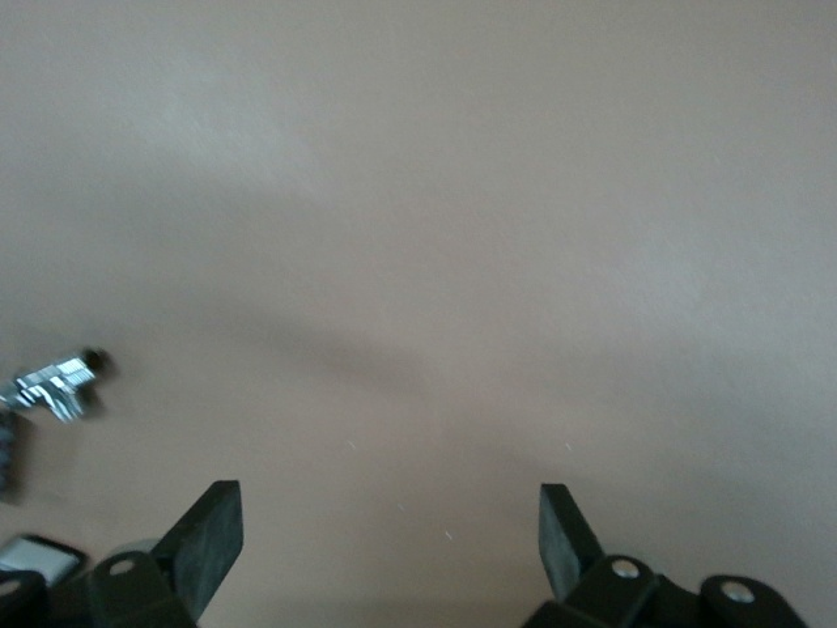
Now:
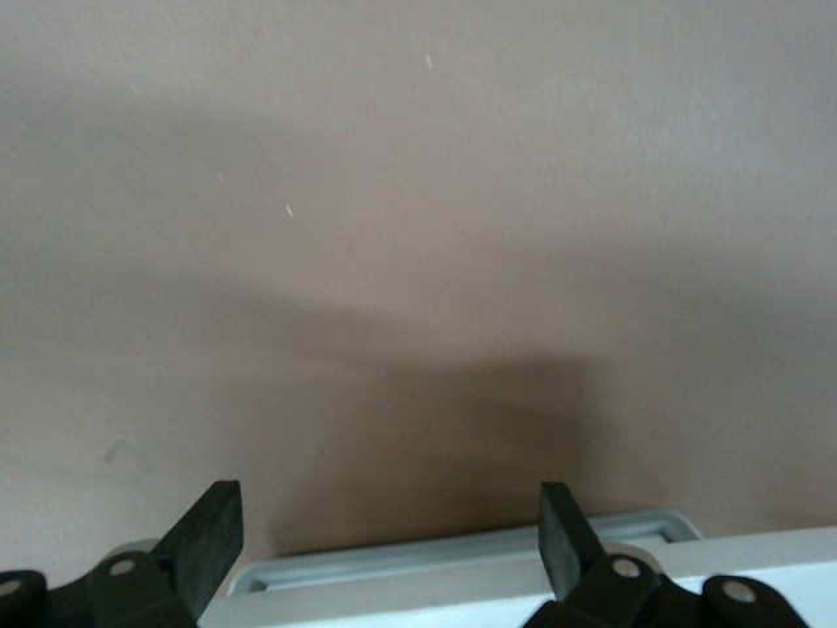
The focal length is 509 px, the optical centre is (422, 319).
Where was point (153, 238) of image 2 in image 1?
[342, 544]
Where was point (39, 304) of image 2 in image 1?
[243, 580]
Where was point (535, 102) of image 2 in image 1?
[647, 482]
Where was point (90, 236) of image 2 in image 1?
[296, 537]
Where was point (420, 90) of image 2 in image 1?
[561, 467]
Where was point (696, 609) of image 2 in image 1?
on the gripper
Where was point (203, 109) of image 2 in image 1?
[399, 463]
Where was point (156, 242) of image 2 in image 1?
[343, 547]
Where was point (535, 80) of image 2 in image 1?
[648, 467]
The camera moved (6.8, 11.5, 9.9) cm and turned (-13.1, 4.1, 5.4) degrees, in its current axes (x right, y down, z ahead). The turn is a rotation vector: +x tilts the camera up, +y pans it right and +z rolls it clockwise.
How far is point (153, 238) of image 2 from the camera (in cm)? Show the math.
In image 1: (342, 544)
Lens distortion: small
With the camera's turn undone = (342, 544) rotated by (13.1, -4.1, -5.4) degrees = (326, 425)
Parallax in y = 425 - 238 = 187 px
Pixels from centre = 425 - 319 = 106 px
Depth = (focal length * move down - pixels from centre * move ahead) / parallax = (509 * 11.5 - 106 * 9.9) / 187 = (5853.5 - 1049.4) / 187 = 4804.1 / 187 = 25.7 cm
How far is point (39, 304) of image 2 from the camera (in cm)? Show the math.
In image 1: (243, 580)
Lens distortion: small
With the camera's turn undone = (243, 580) rotated by (13.1, -4.1, -5.4) degrees = (238, 467)
Parallax in x = 238 - 39 = 199 px
Pixels from centre = 238 - 422 = -184 px
Depth = (focal length * move right - pixels from centre * move ahead) / parallax = (509 * 6.8 - (-184) * 9.9) / 199 = (3461.2 - (-1821.6)) / 199 = 5282.8 / 199 = 26.5 cm
